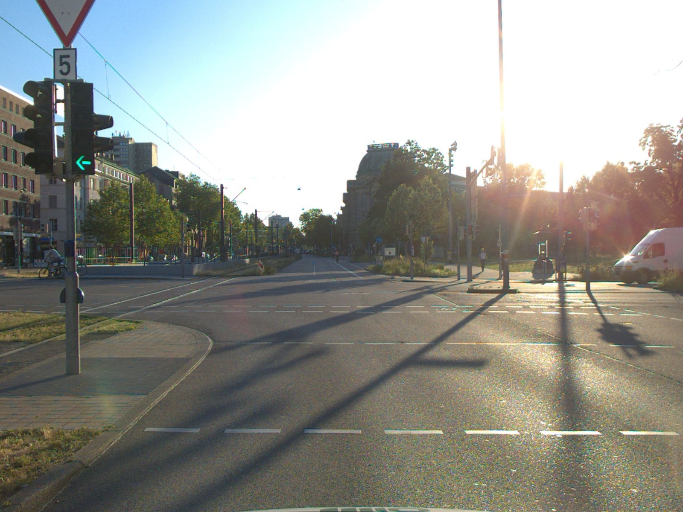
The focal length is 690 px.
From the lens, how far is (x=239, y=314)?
1715 centimetres

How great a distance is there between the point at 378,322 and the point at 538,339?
3955 millimetres

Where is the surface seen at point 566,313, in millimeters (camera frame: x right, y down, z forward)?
(5793, 1415, 17801)

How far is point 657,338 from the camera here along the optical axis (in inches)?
512

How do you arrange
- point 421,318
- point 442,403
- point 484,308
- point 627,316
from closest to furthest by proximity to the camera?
point 442,403 < point 421,318 < point 627,316 < point 484,308

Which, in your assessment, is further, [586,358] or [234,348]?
[234,348]

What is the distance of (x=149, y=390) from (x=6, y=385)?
179 centimetres

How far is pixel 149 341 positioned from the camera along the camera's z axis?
11777 millimetres

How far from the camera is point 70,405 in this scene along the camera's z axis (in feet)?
22.5

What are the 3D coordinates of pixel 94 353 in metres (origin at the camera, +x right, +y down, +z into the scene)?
(-3.74, 1.41, 10.46)

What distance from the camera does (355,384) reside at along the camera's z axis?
8158mm

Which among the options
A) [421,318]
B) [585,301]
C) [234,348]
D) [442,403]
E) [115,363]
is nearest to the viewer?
[442,403]

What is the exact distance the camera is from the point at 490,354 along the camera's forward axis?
1066 cm

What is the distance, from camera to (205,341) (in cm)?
1192

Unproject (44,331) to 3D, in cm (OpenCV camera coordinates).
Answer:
(-599, 145, 1386)

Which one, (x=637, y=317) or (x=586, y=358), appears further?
(x=637, y=317)

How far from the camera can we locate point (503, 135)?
27162 mm

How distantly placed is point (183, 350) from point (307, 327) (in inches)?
156

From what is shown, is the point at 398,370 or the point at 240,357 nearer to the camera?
the point at 398,370

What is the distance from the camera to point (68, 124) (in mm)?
8533

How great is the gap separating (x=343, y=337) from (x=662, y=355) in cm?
526

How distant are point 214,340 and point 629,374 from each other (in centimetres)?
667

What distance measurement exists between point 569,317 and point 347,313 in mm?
5450
